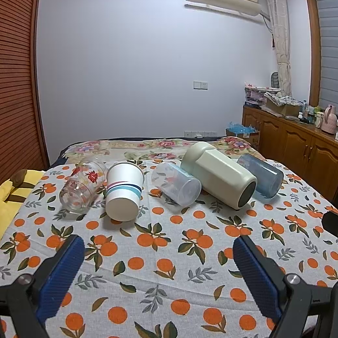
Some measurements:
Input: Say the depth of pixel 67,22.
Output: 1542 millimeters
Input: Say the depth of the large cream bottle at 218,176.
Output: 338 millimeters
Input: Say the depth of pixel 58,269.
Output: 72 millimeters
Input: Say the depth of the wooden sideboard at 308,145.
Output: 1380 millimeters
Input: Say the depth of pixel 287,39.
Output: 1674 millimeters
